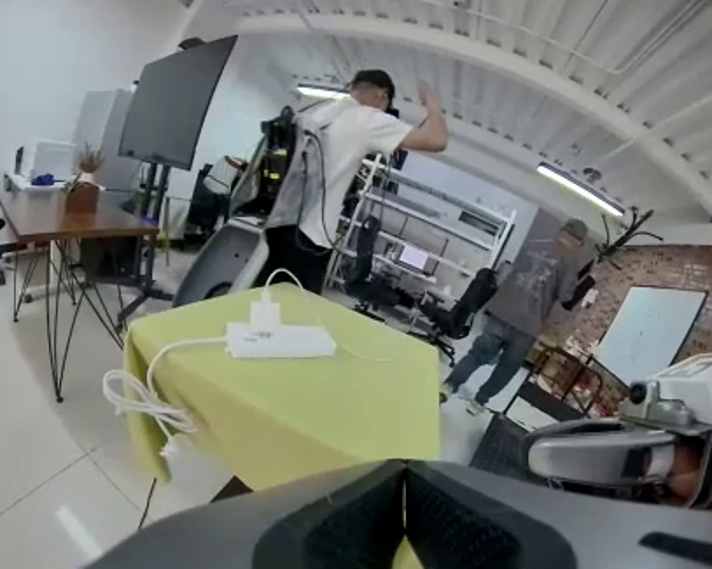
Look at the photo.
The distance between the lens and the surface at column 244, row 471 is 0.42 m.
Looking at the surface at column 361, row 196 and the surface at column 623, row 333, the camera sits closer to the surface at column 623, row 333.
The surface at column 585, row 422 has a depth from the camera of 0.15 m.
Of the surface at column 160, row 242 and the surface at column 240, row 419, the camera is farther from the surface at column 160, row 242.
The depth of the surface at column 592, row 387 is 2.15 m.
